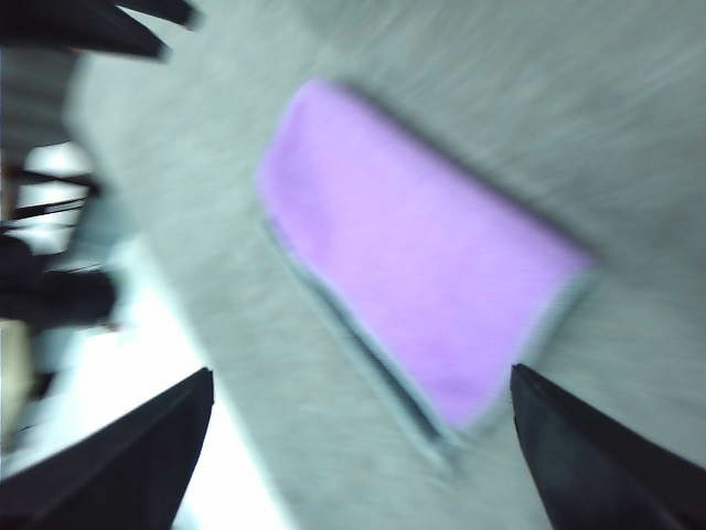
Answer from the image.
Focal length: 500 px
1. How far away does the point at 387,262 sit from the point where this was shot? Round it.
29 centimetres
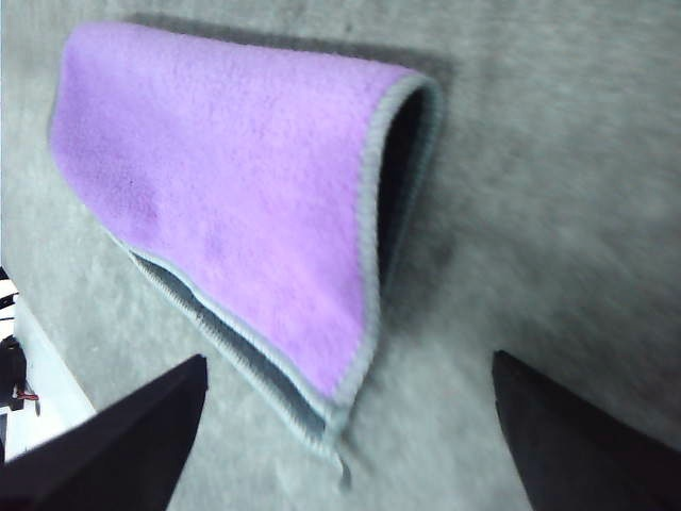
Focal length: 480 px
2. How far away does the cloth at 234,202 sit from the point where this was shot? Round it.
18 centimetres
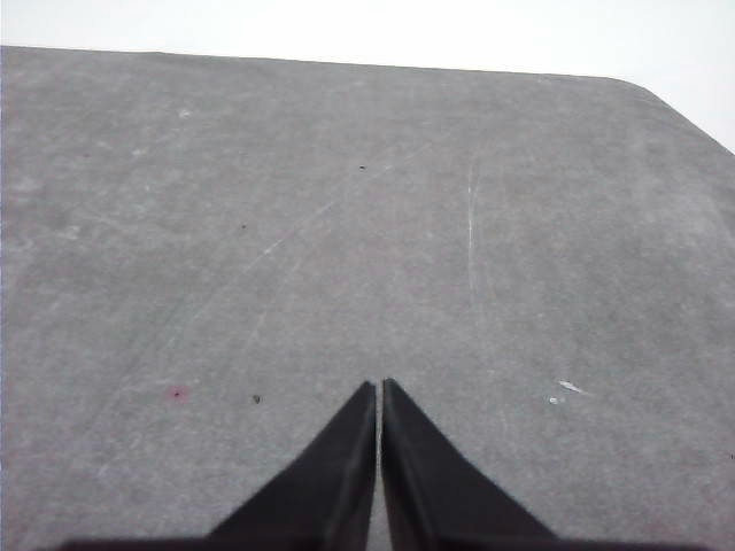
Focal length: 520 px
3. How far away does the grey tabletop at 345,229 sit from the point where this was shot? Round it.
37 centimetres
